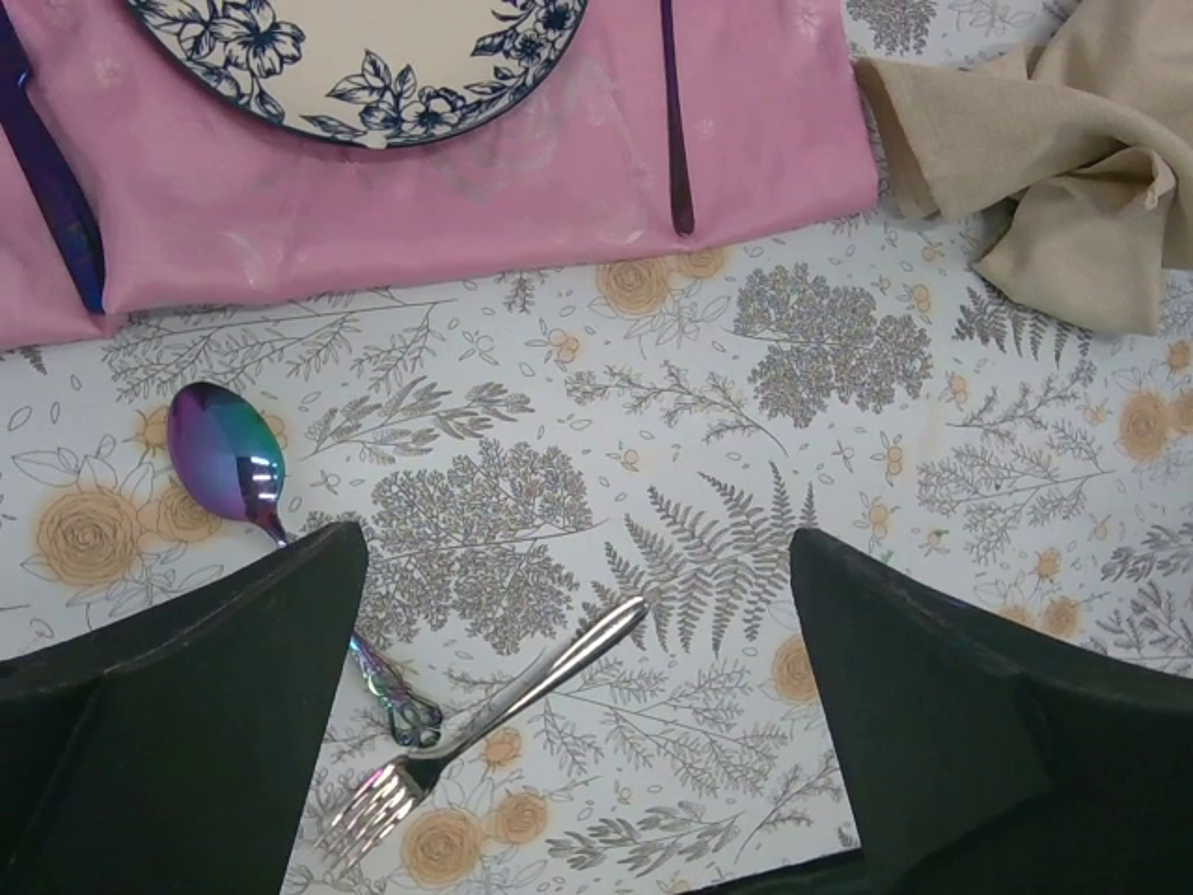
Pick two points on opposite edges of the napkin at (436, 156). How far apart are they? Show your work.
Actual span ≈ 38.1 cm
Edges: (68, 156), (871, 156)
Span in pixels = 871 - 68 = 803 px
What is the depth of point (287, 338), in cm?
33.5
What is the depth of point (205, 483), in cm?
31.1
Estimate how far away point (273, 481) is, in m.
0.316
